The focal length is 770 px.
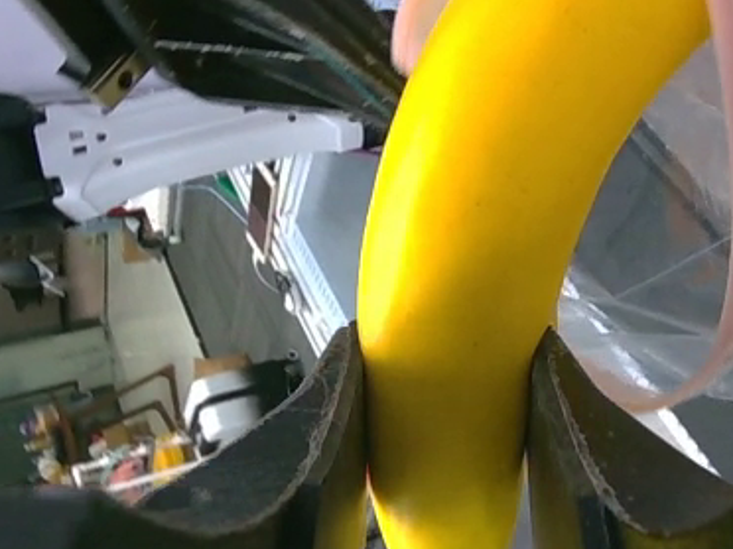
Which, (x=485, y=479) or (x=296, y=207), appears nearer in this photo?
(x=485, y=479)

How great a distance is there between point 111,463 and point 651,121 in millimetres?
3499

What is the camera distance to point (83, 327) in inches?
233.00

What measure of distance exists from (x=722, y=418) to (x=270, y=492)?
18.18 inches

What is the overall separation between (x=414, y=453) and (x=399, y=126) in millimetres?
53

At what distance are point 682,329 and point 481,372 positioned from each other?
15.98 inches

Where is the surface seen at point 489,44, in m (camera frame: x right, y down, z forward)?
(0.017, -0.032, 0.105)

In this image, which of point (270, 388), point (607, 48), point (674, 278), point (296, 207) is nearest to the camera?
point (607, 48)

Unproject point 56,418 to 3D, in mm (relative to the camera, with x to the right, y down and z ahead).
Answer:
(-2030, 943, 5428)

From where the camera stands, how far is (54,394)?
564.1 cm

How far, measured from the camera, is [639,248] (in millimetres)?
503

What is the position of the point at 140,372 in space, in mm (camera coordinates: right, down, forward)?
(-1565, 685, 5695)

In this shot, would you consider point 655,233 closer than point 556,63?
No

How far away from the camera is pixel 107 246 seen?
602.7 cm

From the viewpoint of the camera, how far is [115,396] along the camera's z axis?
5788 mm

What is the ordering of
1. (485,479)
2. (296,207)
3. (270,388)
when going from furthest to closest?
1. (270,388)
2. (296,207)
3. (485,479)

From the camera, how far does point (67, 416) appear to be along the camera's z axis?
5.572 metres

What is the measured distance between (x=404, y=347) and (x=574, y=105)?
4.5 cm

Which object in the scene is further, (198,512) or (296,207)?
(296,207)

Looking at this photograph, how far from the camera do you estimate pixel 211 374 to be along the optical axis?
351.4 centimetres

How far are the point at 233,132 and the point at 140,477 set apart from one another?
331.4cm

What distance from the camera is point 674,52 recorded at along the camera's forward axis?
0.345 feet

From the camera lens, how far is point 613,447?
0.279ft
